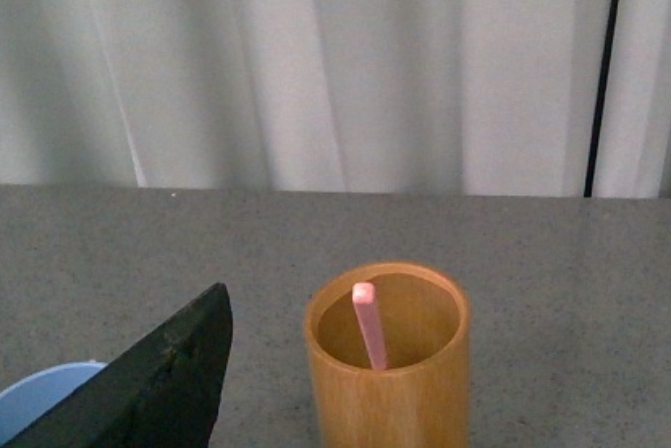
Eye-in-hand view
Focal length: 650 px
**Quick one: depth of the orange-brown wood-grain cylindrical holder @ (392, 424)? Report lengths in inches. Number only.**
11.7

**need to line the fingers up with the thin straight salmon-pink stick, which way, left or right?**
left

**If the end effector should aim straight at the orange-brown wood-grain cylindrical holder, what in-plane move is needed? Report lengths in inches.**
left by 1.0 and down by 7.3

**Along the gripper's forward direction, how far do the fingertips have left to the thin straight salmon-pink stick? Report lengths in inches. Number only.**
3.4

